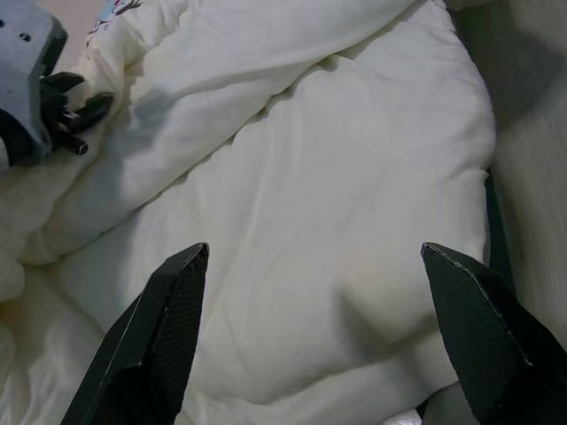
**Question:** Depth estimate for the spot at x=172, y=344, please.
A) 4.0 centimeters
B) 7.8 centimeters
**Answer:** B

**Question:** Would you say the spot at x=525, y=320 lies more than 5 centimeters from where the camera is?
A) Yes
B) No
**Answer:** A

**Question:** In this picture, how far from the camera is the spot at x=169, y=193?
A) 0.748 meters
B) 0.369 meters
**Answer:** B

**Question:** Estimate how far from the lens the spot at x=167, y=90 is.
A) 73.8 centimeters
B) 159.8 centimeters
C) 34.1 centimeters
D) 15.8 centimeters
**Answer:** C

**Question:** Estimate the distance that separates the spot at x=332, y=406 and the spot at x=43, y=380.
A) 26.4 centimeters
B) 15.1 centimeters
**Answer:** A

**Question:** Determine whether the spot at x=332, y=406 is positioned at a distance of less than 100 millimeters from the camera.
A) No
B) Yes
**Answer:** A

